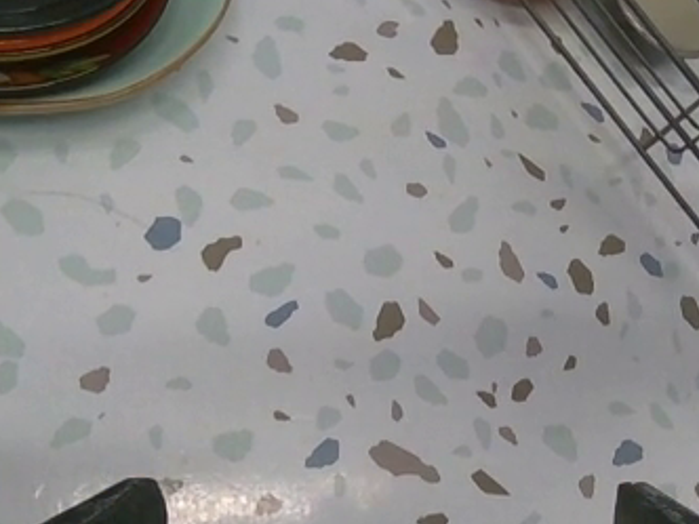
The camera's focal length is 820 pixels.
Between the spot at pixel (278, 43) and the spot at pixel (28, 47), the lens is nearest to the spot at pixel (28, 47).
The 3D distance between the spot at pixel (196, 127) and the spot at pixel (102, 341) comes to 10.1 centimetres.
The spot at pixel (245, 348) lies at roughly 31.5 centimetres from the camera.
From where the picture was taken, the spot at pixel (102, 341) is about 29.7 centimetres away.
The spot at pixel (245, 348) and the spot at pixel (104, 285) are 5.5 centimetres apart.
Between the spot at pixel (196, 127) and the spot at pixel (342, 15), the greater distance from the camera belongs to the spot at pixel (342, 15).
Measured from the camera, the spot at pixel (104, 285) is 30.6 centimetres away.
